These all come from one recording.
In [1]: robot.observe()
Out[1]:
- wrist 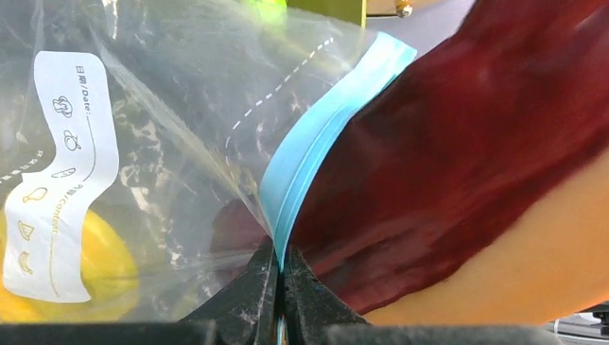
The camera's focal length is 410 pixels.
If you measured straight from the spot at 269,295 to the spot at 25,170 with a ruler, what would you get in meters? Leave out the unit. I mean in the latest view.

0.235

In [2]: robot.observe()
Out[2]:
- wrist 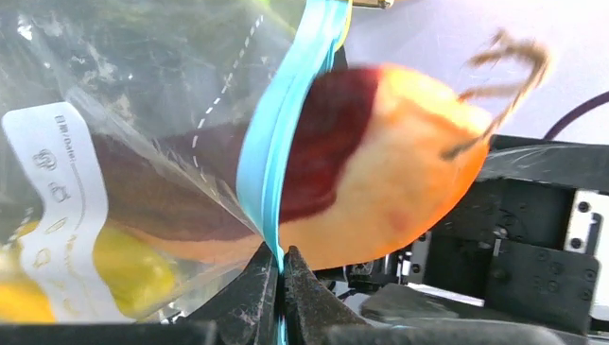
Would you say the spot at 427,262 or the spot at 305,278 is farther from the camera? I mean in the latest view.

spot at 427,262

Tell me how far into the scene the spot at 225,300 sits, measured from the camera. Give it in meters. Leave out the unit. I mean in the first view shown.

0.086

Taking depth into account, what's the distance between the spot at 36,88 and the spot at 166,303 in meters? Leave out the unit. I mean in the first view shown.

0.167

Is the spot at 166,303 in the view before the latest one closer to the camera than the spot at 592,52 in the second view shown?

yep

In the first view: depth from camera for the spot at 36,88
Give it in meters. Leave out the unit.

0.263

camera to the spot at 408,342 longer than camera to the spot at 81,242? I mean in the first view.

nope

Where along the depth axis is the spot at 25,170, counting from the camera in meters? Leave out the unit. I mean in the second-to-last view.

0.249

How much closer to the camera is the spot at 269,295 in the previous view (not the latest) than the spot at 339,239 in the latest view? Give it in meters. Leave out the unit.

0.086

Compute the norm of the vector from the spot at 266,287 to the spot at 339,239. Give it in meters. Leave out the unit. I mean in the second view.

0.084

